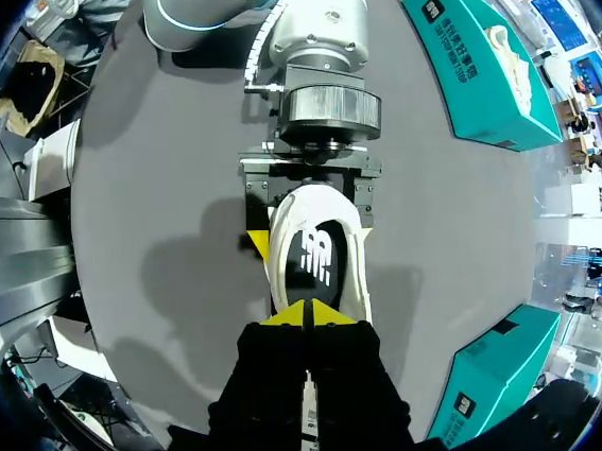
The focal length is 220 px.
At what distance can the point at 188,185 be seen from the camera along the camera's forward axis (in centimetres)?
23.6

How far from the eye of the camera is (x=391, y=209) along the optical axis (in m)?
0.274

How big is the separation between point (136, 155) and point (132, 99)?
96 millimetres

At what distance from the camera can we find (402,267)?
0.913ft

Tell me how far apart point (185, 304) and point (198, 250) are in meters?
0.070

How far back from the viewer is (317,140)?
15.8 cm

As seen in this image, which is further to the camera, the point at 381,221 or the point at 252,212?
the point at 381,221

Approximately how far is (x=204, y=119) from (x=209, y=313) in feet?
0.773

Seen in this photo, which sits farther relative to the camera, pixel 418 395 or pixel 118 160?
pixel 418 395

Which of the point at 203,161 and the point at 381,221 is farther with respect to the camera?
the point at 381,221

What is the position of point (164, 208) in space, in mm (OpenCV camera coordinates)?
(-163, -19, 232)

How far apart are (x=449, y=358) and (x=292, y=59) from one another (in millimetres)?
511

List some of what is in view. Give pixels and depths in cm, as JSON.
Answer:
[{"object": "black insole", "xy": [308, 262], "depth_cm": 21.4}]

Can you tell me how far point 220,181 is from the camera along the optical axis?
0.242m

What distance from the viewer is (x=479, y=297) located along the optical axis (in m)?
0.308

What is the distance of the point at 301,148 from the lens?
0.188m

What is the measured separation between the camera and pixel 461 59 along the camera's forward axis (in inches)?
8.53

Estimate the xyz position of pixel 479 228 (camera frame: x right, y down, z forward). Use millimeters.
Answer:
(310, 8, 303)
